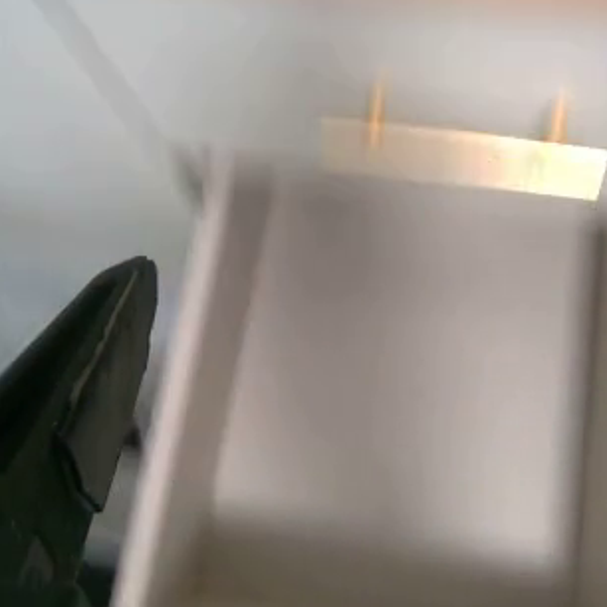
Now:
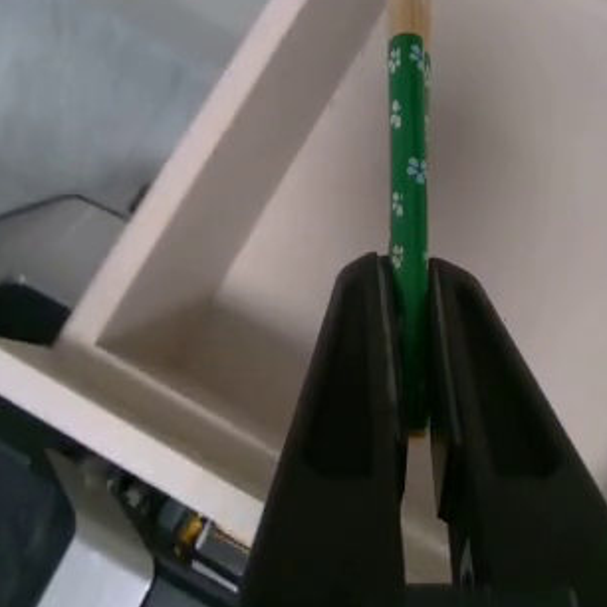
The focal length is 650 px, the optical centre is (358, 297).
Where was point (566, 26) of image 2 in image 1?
[414, 230]
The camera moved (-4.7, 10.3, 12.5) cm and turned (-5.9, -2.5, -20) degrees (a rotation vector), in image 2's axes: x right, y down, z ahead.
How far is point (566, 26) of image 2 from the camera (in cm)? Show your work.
In image 1: (414, 230)
Lens distortion: small
Without the rotation = (414, 230) rotated by (5.9, 2.5, 20) degrees = (475, 191)
Disparity in y = 191 − 26 = 165 px
Pixels from centre = 191 − 297 = -106 px
Depth = (focal length × move down − pixels from centre × move ahead) / disparity = (650 × 10.3 − (-106) × 12.5) / 165 = (6695 − (-1325)) / 165 = 8020 / 165 = 48.6 cm
